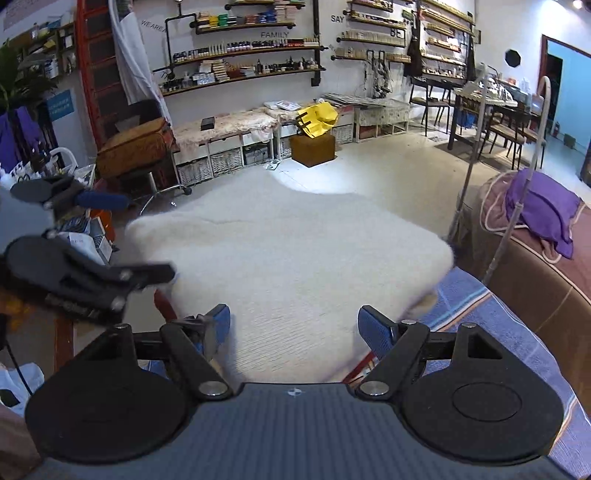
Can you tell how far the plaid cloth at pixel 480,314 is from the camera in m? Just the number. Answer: 0.36
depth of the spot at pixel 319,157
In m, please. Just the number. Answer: 2.62
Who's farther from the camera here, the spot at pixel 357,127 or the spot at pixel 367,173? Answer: spot at pixel 357,127
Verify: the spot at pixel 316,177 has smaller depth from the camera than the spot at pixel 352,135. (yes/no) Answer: Yes
